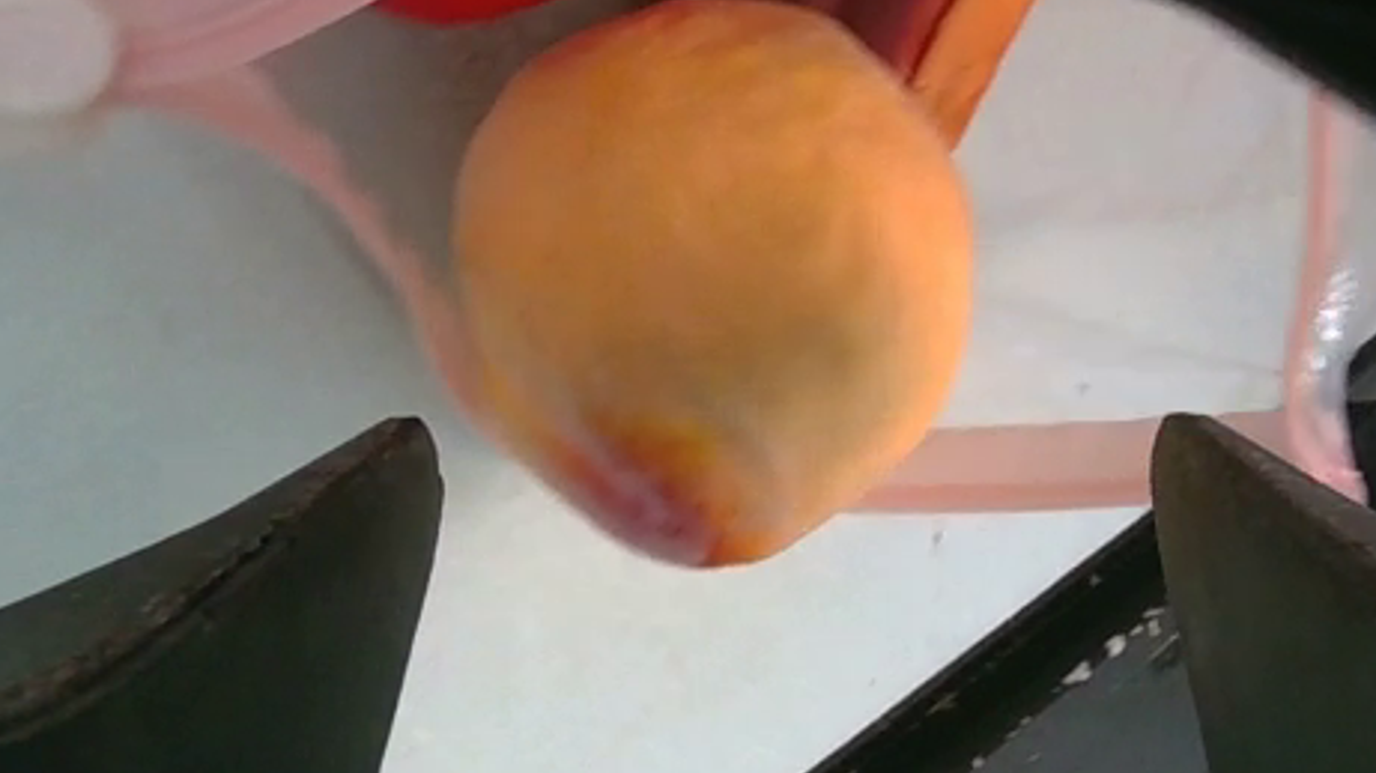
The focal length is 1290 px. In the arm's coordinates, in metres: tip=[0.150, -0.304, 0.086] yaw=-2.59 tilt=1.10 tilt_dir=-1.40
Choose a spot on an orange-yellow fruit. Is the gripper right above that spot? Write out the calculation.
Orange-yellow fruit: at (708, 264)
Where the gripper would land: (748, 446)
Gap right in the picture ≈ -0.006 m
Gap up in the picture ≈ 0.023 m
Picture right, in the arm's axes = (cos(yaw), sin(yaw)) = (cos(-2.59), sin(-2.59)) = (-0.852, -0.524)
Picture up, in the arm's axes = (-sin(yaw), cos(yaw)) = (0.524, -0.852)
Move = gap right · picture right + gap up · picture up = -0.006 · (-0.852, -0.524) + 0.023 · (0.524, -0.852) = (0.017, -0.016) m
Target = tip + move = (0.150, -0.304) + (0.017, -0.016) = (0.167, -0.320) m
Distance to move = √(0.017² + (-0.016)²) = 0.023 m
Lined up (within 0.02 m)? 0.023 ≥ 0.02, so no
